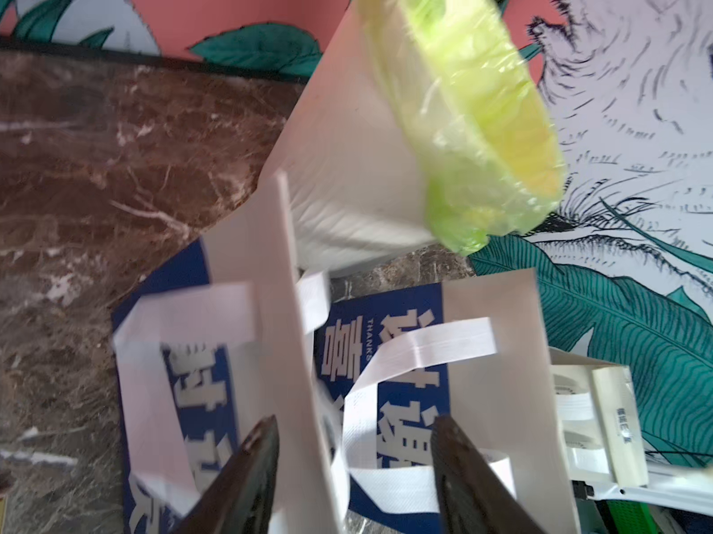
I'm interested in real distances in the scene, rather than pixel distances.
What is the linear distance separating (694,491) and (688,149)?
1.591 feet

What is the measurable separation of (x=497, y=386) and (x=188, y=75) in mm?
517

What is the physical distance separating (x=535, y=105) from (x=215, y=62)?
1.557 feet

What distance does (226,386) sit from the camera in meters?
0.157

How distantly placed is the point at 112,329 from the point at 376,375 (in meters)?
0.261

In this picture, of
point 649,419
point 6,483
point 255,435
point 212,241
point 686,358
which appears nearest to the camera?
point 255,435

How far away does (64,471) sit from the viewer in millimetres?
245

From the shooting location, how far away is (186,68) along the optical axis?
0.417 metres

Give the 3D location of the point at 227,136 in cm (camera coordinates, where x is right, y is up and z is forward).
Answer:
(-18.7, 17.7, 42.6)

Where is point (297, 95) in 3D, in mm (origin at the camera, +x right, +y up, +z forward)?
(-109, 295, 540)

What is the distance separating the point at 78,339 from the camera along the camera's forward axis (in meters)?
0.272

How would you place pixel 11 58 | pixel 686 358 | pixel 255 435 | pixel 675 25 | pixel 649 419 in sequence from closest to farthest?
pixel 255 435
pixel 11 58
pixel 675 25
pixel 686 358
pixel 649 419

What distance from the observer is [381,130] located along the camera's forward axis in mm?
228

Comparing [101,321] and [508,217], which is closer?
[508,217]

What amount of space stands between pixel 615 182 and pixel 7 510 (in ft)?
2.950

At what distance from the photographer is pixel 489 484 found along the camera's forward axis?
68 mm

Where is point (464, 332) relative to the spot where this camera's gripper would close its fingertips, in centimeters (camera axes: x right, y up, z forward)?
(7.9, 0.4, 12.3)

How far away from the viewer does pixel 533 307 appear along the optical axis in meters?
0.231

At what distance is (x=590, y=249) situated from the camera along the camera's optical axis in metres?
0.639

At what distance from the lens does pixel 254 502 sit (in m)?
0.076

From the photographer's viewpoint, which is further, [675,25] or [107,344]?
[675,25]

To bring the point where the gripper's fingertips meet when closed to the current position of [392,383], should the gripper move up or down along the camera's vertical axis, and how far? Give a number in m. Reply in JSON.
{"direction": "down", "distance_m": 0.060}

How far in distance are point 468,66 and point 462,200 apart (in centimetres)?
25.1

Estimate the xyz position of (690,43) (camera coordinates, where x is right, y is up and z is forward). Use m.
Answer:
(0.531, 0.333, 0.478)

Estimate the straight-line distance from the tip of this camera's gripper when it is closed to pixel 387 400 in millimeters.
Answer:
219

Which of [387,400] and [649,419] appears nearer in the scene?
[387,400]

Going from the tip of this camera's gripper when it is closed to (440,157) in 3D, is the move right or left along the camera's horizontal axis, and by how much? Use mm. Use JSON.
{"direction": "right", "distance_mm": 60}
